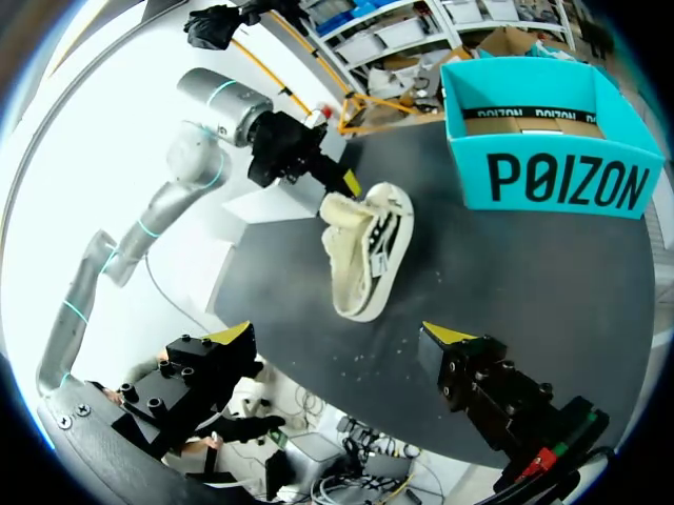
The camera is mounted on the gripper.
(1) Say the depth of pixel (226,280). In centimeters, please. Leave out the unit.
Solution: 74.8
(2) Using depth, how far is pixel (302,198) from pixel (314,61), in centimeters? Leave out the unit.
Solution: 209.6
(3) Could you estimate how far pixel (241,390) is from the camera, in centimeters? Leave out the unit.
Solution: 151.5
(4) Which has the lower depth value, pixel (314,61) or pixel (466,162)?
Solution: pixel (466,162)
(5) I'd like to know the distance between pixel (241,390) and pixel (226,280). In centimeters, please. Leave out the unit.
Solution: 141.5
(6) Which one is more in the foreground, pixel (422,164) or pixel (302,198)?
Solution: pixel (422,164)
(7) For this image, determine the depth of pixel (263,161). In centimeters, please. Leave out the unit.
Solution: 26.2
(8) Please estimate how far pixel (422,164) lies from pixel (263,161). In centimeters, please. Leave out the unit.
Solution: 33.9
